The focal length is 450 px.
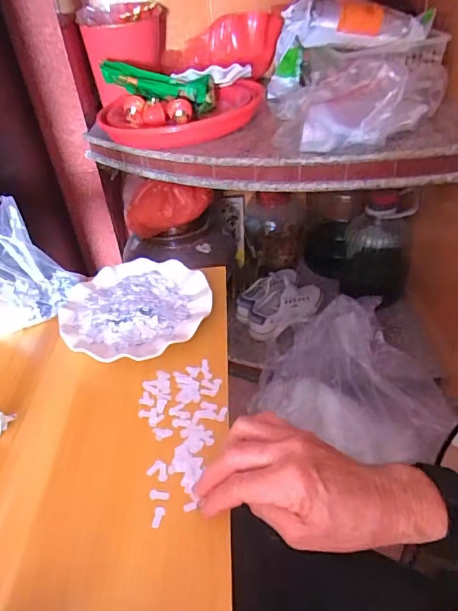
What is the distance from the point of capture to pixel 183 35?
46.51 inches

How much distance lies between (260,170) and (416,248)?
0.57 meters

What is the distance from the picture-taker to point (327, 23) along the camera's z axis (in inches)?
33.95

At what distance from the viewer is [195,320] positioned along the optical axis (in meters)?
0.52

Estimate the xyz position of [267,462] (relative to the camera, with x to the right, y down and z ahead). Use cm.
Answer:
(2.6, 11.3, 33.0)

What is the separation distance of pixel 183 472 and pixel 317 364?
68.7 cm

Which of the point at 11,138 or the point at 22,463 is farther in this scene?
the point at 11,138

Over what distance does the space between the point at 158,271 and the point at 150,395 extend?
203 mm

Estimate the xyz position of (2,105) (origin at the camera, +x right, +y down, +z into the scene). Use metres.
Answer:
(-0.533, -0.467, 1.007)

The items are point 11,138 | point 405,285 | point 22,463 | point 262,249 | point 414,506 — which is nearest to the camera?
point 414,506

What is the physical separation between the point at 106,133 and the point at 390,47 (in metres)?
0.56

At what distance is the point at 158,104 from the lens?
3.062 feet

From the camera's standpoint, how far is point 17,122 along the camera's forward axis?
104.0 cm

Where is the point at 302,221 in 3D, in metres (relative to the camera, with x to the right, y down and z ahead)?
(0.204, -0.240, 1.344)

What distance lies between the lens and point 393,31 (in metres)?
0.84

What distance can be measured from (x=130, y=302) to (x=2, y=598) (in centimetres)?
32.4

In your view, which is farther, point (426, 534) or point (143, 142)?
point (143, 142)

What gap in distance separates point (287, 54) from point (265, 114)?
126 mm

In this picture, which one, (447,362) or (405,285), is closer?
(447,362)

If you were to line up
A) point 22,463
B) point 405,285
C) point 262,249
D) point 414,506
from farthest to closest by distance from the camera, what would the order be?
point 262,249, point 405,285, point 22,463, point 414,506

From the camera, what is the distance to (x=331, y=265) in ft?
4.63

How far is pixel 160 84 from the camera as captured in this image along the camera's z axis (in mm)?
967

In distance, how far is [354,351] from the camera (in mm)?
932
